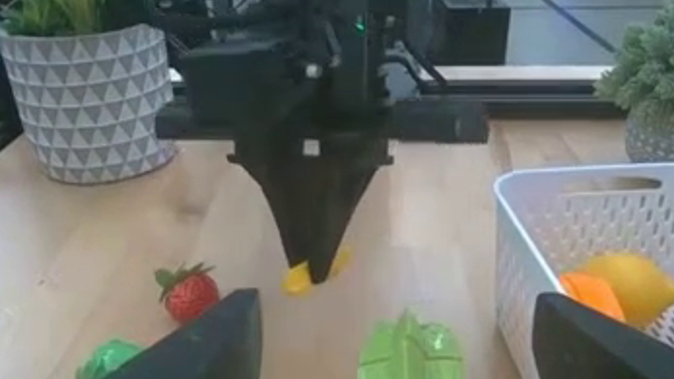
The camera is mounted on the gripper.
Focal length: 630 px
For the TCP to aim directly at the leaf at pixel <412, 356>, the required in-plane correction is 2.3 centimetres right and 10.4 centimetres down.
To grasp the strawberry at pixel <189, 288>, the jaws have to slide left.
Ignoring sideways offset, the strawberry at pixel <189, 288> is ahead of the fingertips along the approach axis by 23.2 centimetres.
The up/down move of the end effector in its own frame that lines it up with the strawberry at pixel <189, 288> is 10.4 centimetres down.
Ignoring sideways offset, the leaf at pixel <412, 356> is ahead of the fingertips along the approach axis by 16.0 centimetres.
